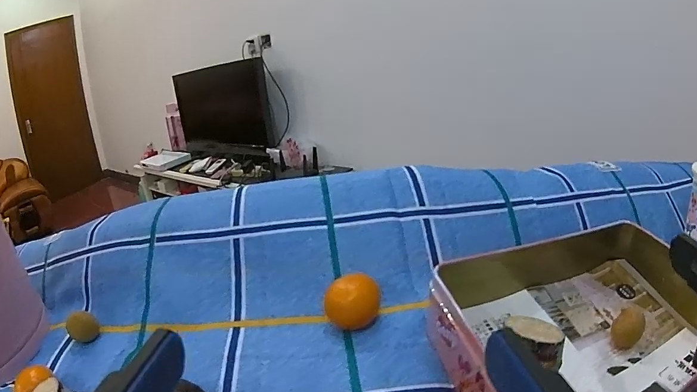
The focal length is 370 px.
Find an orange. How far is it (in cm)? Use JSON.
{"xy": [351, 301], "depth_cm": 23.2}
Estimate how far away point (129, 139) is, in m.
2.991
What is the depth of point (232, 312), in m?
0.261
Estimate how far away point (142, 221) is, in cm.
30.6
